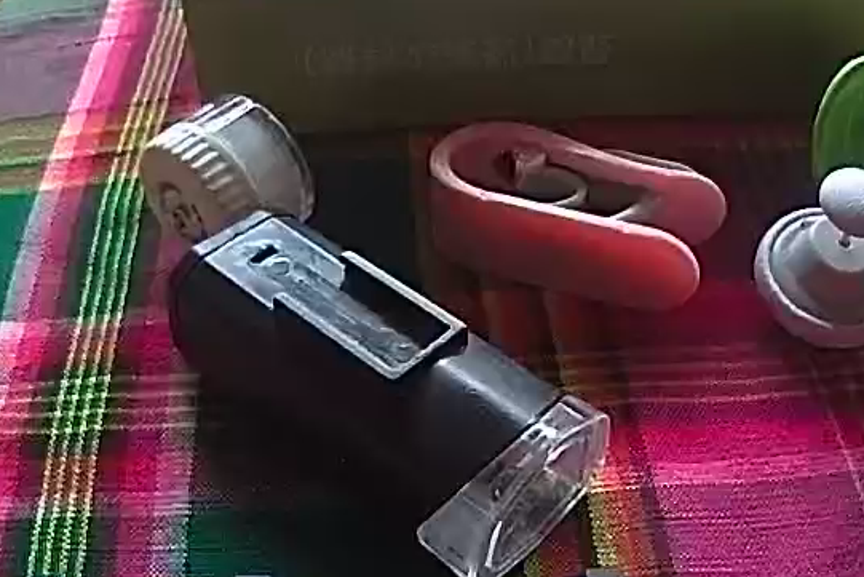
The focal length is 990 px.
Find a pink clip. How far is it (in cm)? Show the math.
Location: (569, 211)
Opposite edges: (429, 180), (698, 249)
Size in pixels = √((698 - 429)² + (249 - 180)²) = 278 px
Actual size ≈ 4.5 cm
Depth = focal length × actual size / size in pixels = 990 × 4.5 / 278 = 16.0 cm
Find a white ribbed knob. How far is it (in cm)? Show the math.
Location: (219, 168)
Opposite edges: (145, 185), (301, 150)
Size in pixels = √((301 - 145)² + (185 - 150)²) = 160 px
Actual size ≈ 2.7 cm
Depth = focal length × actual size / size in pixels = 990 × 2.7 / 160 = 16.7 cm
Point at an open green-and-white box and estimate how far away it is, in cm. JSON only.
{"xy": [649, 19], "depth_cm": 18.1}
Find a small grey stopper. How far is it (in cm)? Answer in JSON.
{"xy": [826, 259], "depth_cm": 14.6}
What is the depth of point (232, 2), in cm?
17.1
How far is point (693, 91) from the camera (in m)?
0.195
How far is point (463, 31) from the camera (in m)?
0.181
